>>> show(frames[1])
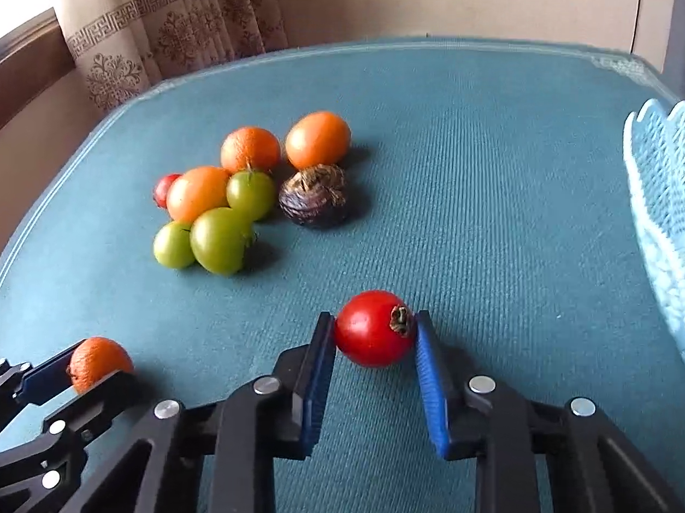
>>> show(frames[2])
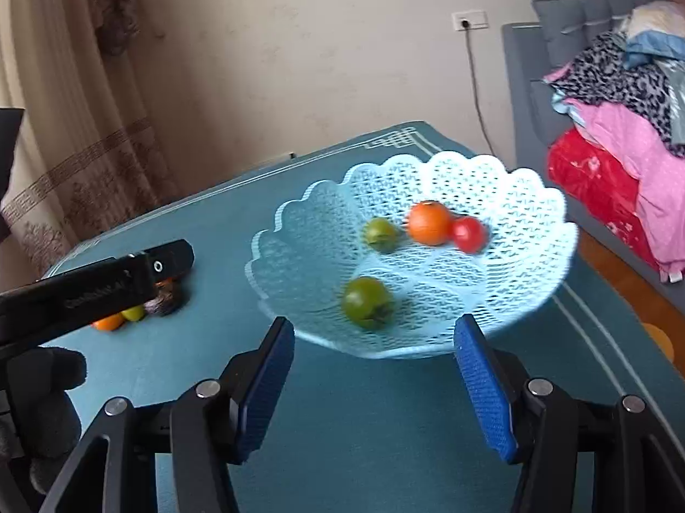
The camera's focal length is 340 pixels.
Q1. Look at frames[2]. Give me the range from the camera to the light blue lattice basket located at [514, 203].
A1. 24.8cm

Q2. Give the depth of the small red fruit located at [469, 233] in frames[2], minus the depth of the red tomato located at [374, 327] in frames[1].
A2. 14.1cm

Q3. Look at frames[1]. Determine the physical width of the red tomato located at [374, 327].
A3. 2.7cm

